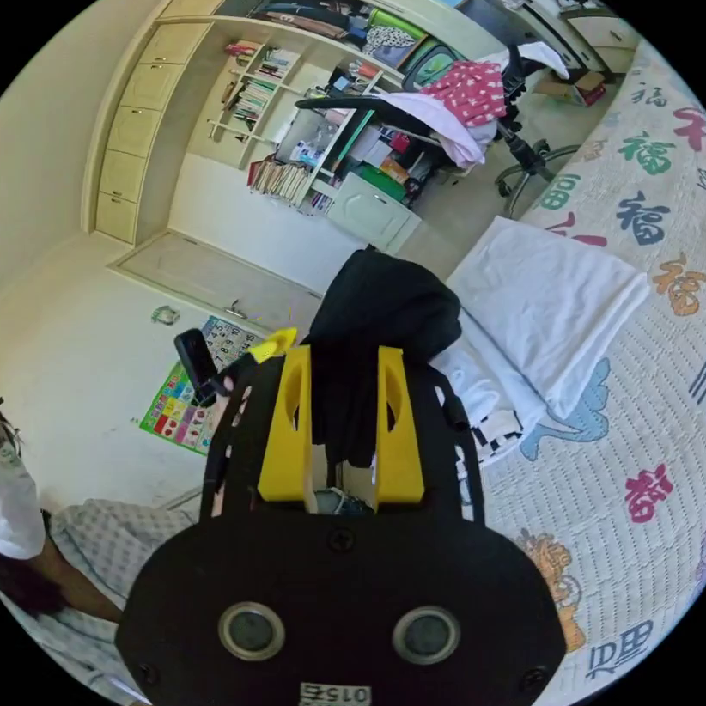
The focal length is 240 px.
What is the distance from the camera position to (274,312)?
2.114m

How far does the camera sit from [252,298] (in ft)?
6.759

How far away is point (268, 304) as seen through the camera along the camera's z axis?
2.129m

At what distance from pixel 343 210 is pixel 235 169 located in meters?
1.160

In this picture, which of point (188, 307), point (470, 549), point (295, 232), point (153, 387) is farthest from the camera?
point (295, 232)

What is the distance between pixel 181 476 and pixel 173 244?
217.4 cm

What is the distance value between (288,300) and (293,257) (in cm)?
45.0

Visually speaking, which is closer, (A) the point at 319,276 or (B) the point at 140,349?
(B) the point at 140,349

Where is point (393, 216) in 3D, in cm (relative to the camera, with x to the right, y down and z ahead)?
(31.0, -102.3, 163.2)

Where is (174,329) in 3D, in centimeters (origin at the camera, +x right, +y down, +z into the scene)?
(-124.2, -16.6, 140.9)

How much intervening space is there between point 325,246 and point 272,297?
2.346 ft

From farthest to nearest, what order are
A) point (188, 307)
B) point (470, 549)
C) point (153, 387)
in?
point (188, 307), point (153, 387), point (470, 549)

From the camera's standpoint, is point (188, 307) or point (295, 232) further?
point (295, 232)

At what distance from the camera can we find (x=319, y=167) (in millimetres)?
1391

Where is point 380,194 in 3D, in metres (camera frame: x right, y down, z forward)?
(0.201, -1.139, 1.523)

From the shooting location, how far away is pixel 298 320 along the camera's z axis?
2.243 meters

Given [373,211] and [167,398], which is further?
[373,211]

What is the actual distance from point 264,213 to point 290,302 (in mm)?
918

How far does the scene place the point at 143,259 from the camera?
154.7cm

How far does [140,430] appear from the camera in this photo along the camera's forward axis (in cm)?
91.9

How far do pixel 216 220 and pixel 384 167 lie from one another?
65.74 inches

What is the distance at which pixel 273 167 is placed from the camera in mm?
1391

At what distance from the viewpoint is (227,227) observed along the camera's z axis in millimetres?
2035
